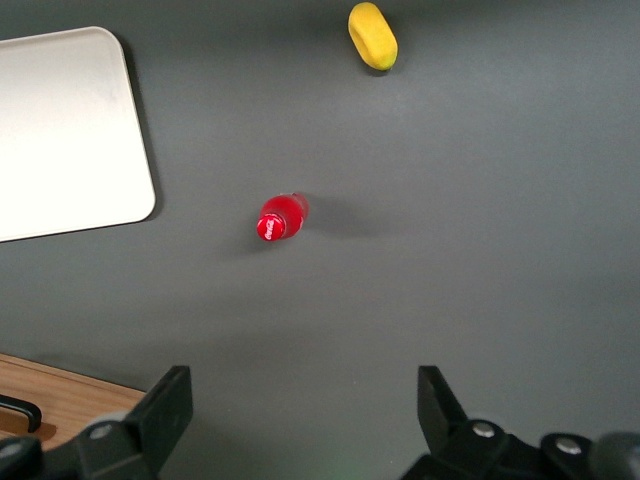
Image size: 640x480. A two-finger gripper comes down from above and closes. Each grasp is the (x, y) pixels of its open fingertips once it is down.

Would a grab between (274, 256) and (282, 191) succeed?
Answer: Yes

